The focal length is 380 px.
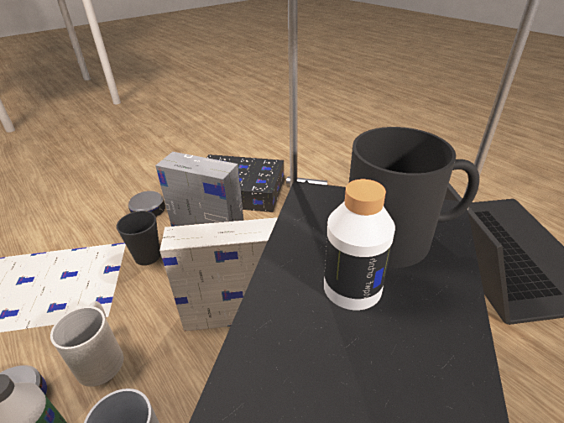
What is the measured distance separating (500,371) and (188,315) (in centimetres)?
52.7

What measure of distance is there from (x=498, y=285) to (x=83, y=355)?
0.659 metres

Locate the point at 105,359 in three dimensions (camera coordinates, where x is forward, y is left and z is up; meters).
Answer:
(0.600, 0.274, -0.230)

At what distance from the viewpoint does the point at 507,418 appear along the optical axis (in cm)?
26.1

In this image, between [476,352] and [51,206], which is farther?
[51,206]

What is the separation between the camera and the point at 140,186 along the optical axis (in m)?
1.072

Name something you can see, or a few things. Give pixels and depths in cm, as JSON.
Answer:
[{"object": "mug", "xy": [91, 354], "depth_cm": 57.6}, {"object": "bottle", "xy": [358, 247], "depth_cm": 29.1}]

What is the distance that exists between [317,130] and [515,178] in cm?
62.2

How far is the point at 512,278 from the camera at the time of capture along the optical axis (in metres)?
0.756

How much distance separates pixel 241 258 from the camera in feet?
1.964

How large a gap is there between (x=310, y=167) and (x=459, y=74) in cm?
108.9

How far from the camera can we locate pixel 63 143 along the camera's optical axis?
1.291 meters

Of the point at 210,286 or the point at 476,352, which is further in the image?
the point at 210,286

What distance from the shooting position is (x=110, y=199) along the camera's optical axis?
3.369ft

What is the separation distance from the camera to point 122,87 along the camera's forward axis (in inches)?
66.93

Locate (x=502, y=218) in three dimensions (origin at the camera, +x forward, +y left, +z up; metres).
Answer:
(0.906, -0.526, -0.017)

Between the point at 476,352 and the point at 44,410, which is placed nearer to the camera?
the point at 476,352

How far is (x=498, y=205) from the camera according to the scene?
37.30 inches
